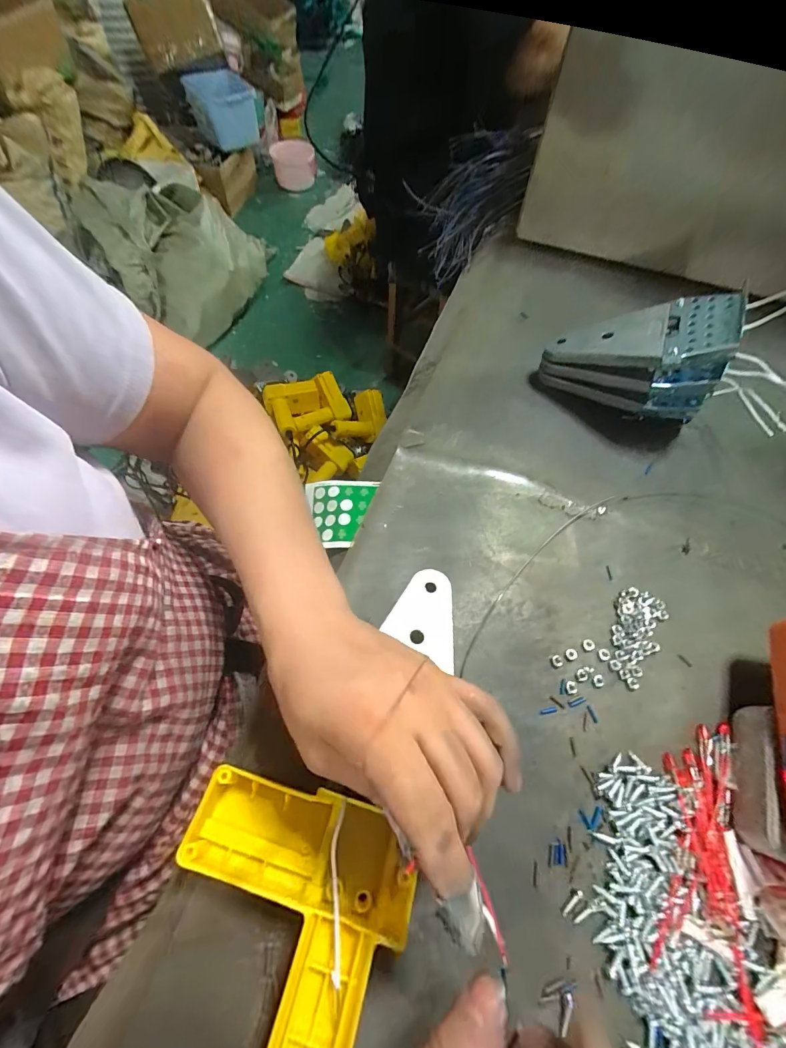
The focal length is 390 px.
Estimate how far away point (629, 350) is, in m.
0.301
